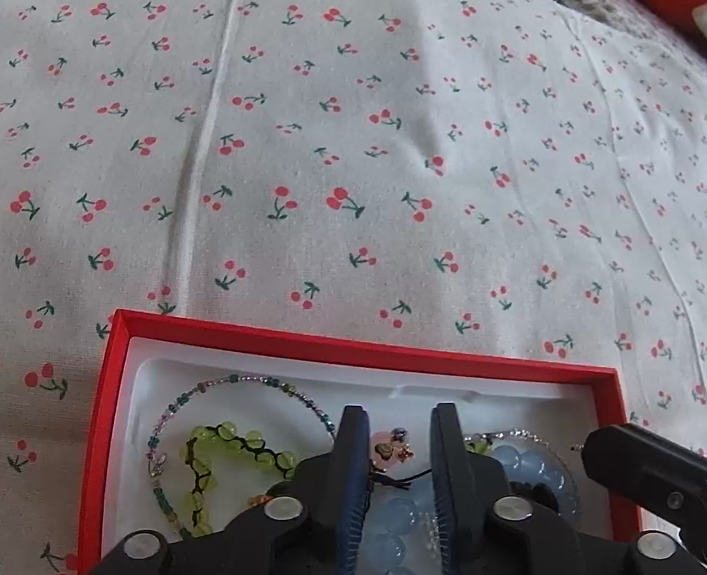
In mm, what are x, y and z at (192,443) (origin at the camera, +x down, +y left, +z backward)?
(45, 48, -124)

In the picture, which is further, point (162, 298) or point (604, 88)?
point (604, 88)

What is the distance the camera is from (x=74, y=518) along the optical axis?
13.0 centimetres

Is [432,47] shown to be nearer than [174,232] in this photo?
No

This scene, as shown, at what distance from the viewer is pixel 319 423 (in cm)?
13.9

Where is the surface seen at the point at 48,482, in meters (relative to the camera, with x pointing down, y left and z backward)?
(0.071, 0.116, -0.133)

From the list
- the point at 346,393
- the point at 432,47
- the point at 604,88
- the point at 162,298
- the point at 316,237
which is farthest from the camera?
the point at 604,88

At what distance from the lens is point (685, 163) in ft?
1.090

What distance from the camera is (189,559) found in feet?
0.221

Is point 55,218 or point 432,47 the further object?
point 432,47

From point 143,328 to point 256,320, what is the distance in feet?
0.206

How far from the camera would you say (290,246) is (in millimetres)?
203

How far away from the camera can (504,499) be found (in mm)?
74

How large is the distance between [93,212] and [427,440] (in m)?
0.173

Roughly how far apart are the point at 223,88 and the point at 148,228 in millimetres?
103

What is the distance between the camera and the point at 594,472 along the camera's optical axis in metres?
0.124

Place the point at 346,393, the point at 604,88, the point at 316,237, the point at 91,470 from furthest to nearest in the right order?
the point at 604,88 > the point at 316,237 > the point at 346,393 > the point at 91,470

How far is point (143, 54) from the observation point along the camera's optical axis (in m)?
0.235

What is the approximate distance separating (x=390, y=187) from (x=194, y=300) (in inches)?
4.27

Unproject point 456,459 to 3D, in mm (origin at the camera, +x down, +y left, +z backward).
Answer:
(35, -20, -88)

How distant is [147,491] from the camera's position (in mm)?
117

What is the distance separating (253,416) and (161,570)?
0.074m

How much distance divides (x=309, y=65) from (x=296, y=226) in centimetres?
12.0
